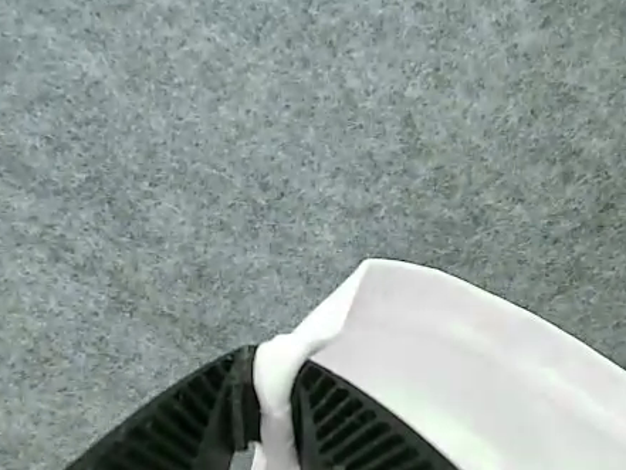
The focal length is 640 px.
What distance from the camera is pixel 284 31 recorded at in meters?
0.177

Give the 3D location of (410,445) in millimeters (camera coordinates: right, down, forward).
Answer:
(14, 31, 96)

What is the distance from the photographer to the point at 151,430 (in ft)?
0.320

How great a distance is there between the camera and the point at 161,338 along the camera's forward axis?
19.2 centimetres

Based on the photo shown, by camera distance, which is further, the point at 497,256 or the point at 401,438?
the point at 497,256

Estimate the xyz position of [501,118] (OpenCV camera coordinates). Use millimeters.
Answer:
(54, -33, 185)

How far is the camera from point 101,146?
0.180m

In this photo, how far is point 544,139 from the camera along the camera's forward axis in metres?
0.186

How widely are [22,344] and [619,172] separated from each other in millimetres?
182

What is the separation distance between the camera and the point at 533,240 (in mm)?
191

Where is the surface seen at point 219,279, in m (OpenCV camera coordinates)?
(-0.027, 0.013, 0.189)

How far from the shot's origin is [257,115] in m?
0.180

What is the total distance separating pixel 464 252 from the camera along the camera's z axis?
7.52 inches

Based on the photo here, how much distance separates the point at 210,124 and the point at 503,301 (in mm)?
96

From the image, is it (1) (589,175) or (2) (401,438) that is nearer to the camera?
(2) (401,438)

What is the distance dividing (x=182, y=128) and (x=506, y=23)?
95mm

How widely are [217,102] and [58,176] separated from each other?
0.163 feet

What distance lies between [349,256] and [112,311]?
72 millimetres

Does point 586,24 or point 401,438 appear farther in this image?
point 586,24

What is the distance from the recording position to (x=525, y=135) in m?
0.186

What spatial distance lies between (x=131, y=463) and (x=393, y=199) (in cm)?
11.6
